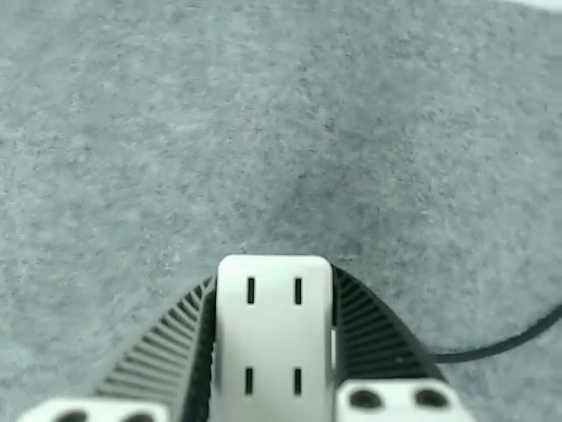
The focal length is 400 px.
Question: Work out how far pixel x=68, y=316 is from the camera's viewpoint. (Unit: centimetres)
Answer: Estimated at 19.6 cm.

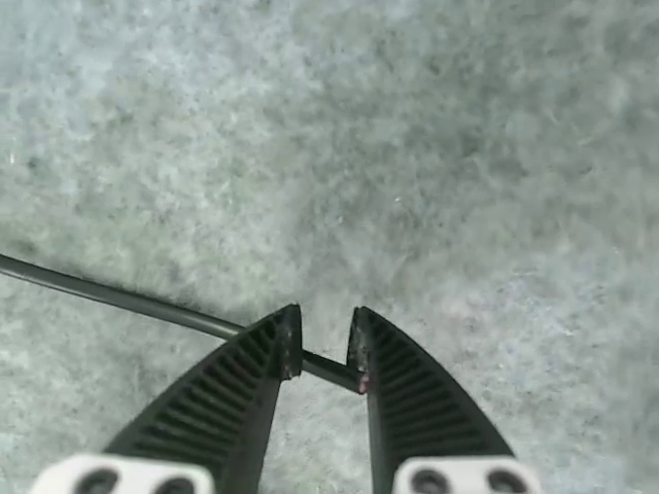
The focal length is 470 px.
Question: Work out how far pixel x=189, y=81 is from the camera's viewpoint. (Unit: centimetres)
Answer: Estimated at 12.6 cm.

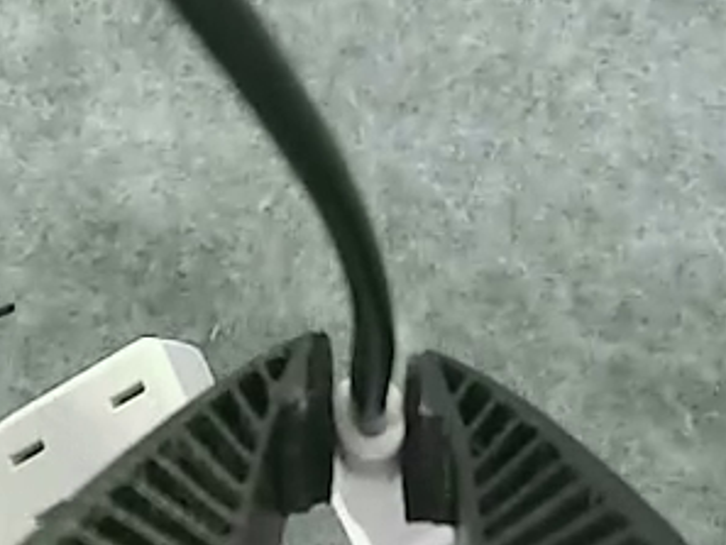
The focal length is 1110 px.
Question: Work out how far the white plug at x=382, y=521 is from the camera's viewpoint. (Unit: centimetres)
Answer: Estimated at 14.2 cm.

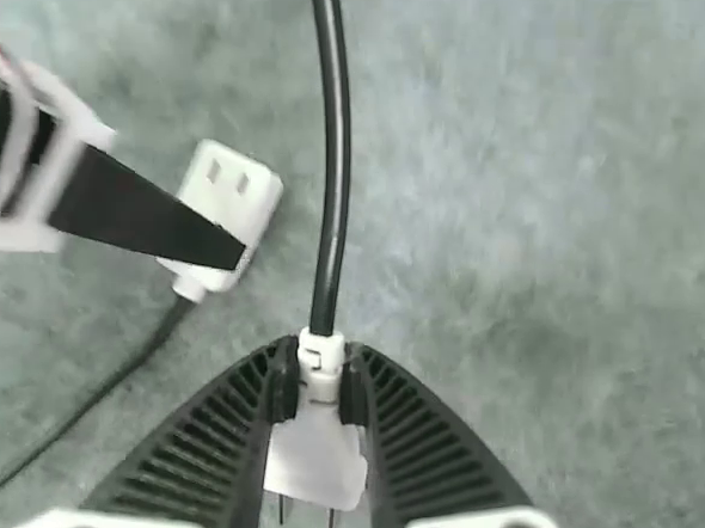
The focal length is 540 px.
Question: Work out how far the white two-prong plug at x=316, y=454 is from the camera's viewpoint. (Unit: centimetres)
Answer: Estimated at 13.6 cm.

